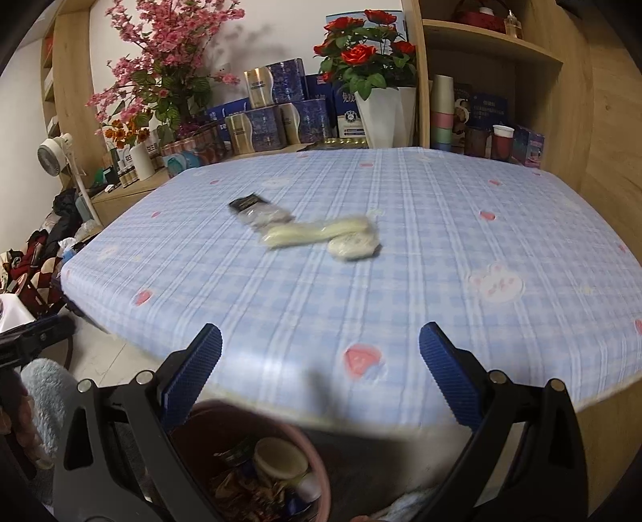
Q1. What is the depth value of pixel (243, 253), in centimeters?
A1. 27.8 centimeters.

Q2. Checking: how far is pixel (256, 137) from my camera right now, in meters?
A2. 0.807 meters.

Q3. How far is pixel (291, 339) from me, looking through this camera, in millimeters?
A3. 181 millimeters.

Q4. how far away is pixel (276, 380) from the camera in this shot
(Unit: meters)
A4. 0.161 meters.

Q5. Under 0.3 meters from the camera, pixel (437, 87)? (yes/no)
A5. No.

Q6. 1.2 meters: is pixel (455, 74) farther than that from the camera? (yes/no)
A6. No.

